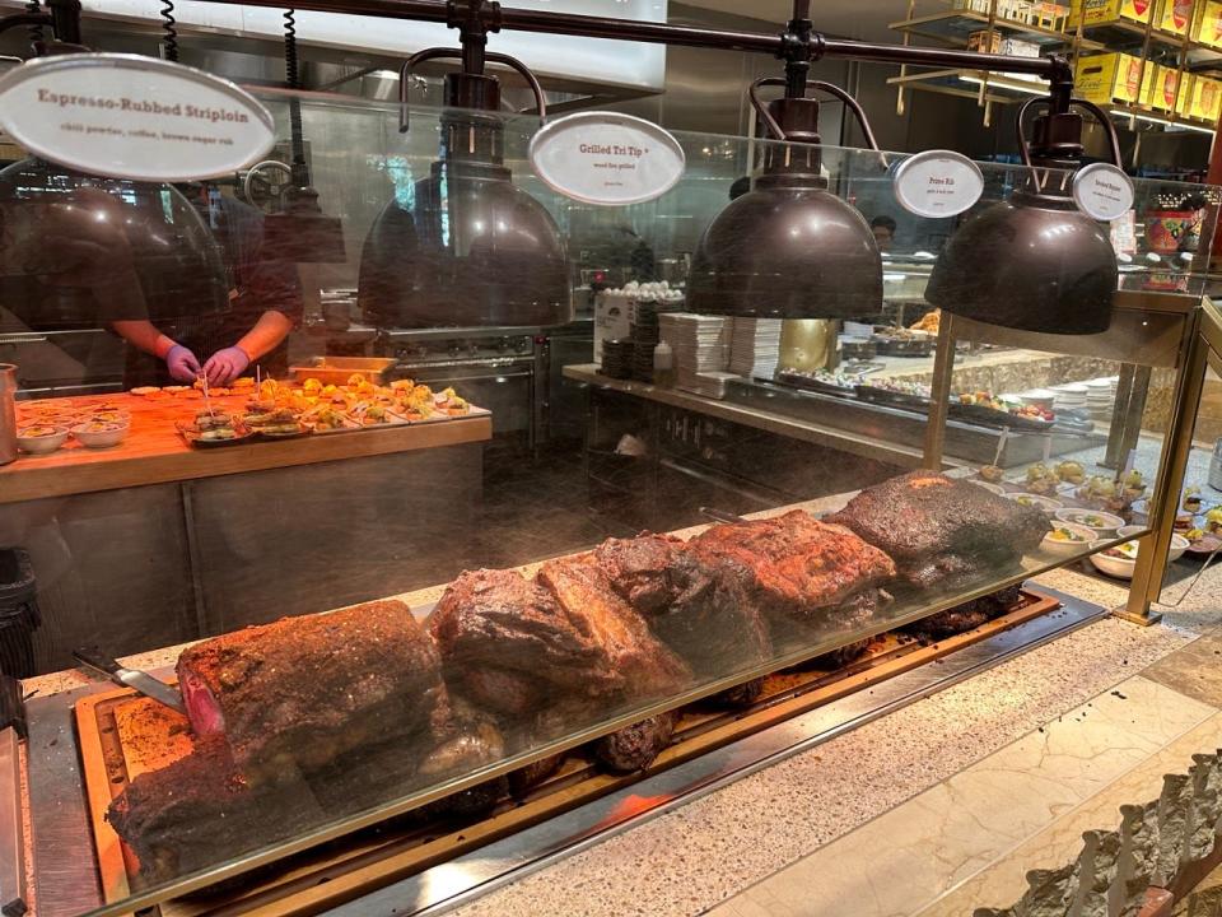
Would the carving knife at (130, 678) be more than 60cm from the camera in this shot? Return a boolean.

True

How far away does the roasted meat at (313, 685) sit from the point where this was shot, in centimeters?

104.1

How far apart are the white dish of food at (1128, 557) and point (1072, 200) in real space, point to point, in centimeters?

86.0

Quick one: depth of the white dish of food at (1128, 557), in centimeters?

189.6

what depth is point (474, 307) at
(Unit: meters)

1.027

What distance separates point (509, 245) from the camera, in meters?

1.017

